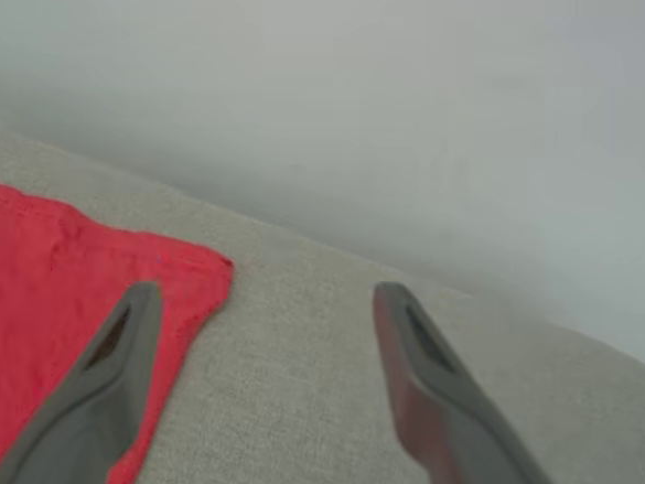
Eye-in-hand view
Camera-wise, the surface at <313, 267> or the surface at <517, 222>, which is closer?

the surface at <313, 267>

How far is the wall @ <329, 41> from where the picture was taken (centimetres)?

43.8 cm

Tell me if the surface at <479, 316> is beyond 60 cm from the camera.

nope

I'm trying to figure out how much farther back the surface at <51, 70> is than the surface at <35, 383>. Any idea (centimetres)?

25.1 cm

Depth reading at the surface at <7, 224> (centimetres)?

32.1 cm

